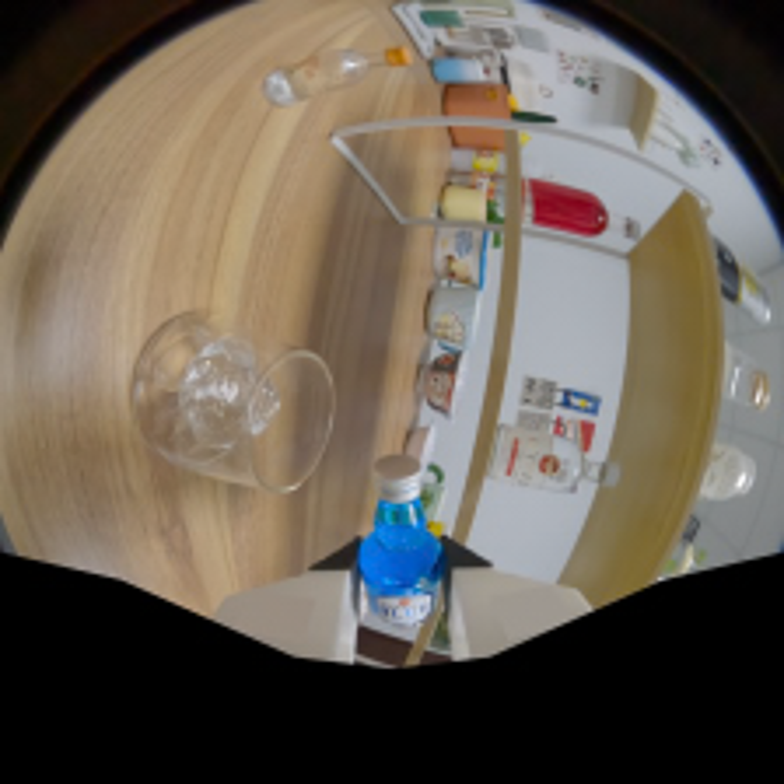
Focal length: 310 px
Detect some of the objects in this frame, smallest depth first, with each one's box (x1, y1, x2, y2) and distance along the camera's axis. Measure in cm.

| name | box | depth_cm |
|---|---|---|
| clear drinking glass | [133, 312, 336, 494] | 10.3 |
| wooden shelf | [406, 130, 522, 665] | 15.2 |
| red bottle | [522, 178, 609, 238] | 15.9 |
| clear liquor bottle | [486, 424, 620, 494] | 17.2 |
| decorated ceramic mug | [434, 228, 490, 290] | 52.2 |
| yellow cup | [441, 186, 486, 220] | 52.8 |
| decorated ceramic mug | [427, 287, 480, 354] | 55.0 |
| decorated ceramic mug | [420, 354, 466, 420] | 55.6 |
| decorated ceramic mug | [406, 427, 438, 469] | 61.2 |

